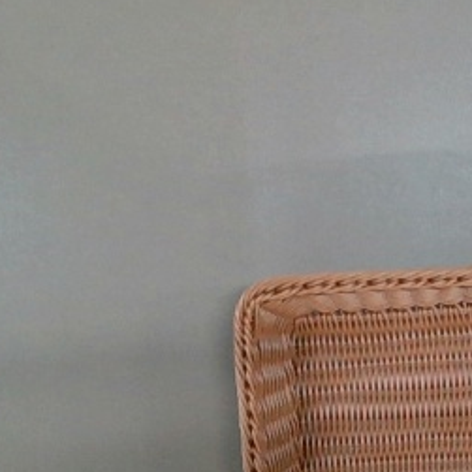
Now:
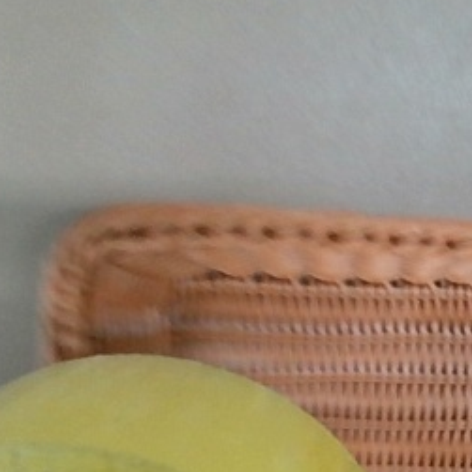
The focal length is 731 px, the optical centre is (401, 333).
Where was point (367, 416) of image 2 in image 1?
[406, 388]
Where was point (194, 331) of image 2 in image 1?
[307, 346]
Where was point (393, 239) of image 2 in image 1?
[400, 280]
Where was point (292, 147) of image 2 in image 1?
[350, 241]
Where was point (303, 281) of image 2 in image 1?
[362, 312]
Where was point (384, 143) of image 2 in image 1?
[400, 233]
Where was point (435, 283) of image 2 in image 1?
[435, 306]
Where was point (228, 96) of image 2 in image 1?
[315, 219]
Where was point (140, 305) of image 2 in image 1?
[277, 332]
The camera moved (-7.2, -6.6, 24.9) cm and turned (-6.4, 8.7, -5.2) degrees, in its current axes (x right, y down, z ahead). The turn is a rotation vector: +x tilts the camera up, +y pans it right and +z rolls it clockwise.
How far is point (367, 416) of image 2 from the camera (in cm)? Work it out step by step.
Match in image 1: (406, 388)
Lens distortion: small
With the camera's turn undone = (406, 388) rotated by (6.4, -8.7, 5.2) degrees = (293, 301)
Shift in y = 301 - 416 = -115 px
Pixels from centre = 301 - 333 = -32 px
Depth = (focal length * move down - pixels from centre * move ahead) / shift = (731 * (-6.6) - (-32) * 24.9) / (-115) = (-4824.6 - (-796.8)) / (-115) = -4027.8 / (-115) = 35.0 cm
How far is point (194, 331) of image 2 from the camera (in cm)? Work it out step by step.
Match in image 1: (307, 346)
Lens distortion: small
With the camera's turn undone = (307, 346) rotated by (6.4, -8.7, 5.2) degrees = (193, 249)
Shift in y = 249 - 331 = -82 px
Pixels from centre = 249 - 333 = -84 px
Depth = (focal length * move down - pixels from centre * move ahead) / shift = (731 * (-6.6) - (-84) * 24.9) / (-82) = (-4824.6 - (-2091.6)) / (-82) = -2733 / (-82) = 33.3 cm
